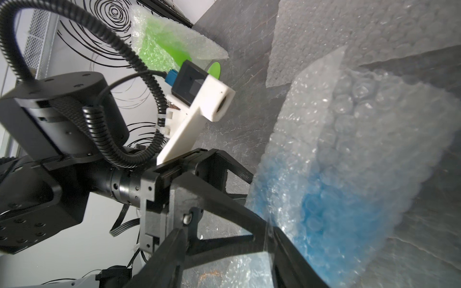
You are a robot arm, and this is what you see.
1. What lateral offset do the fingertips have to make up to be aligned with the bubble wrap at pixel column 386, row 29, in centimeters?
14.5 to the right
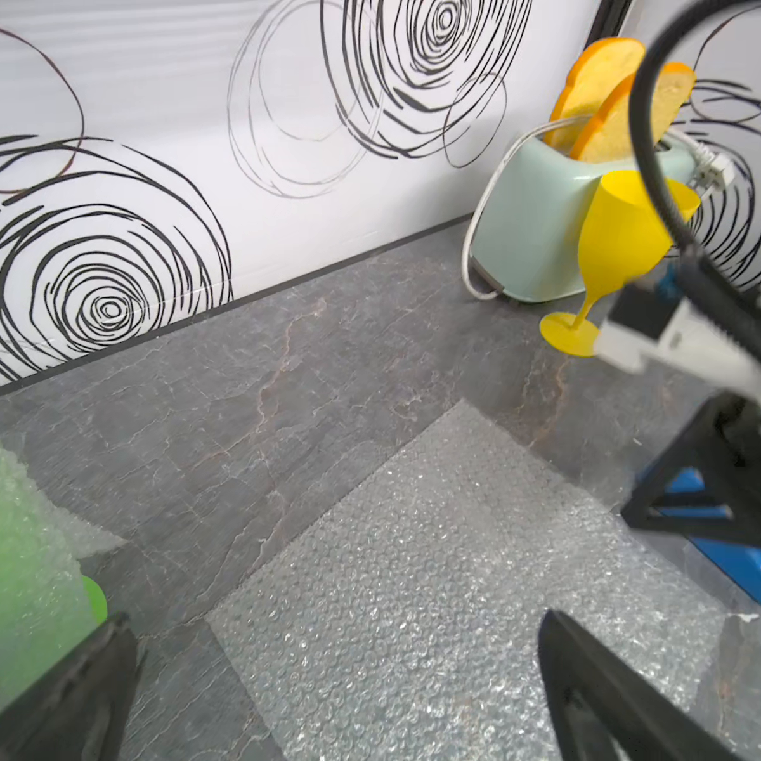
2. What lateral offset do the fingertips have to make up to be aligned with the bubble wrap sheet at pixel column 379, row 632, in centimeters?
3.2 to the right
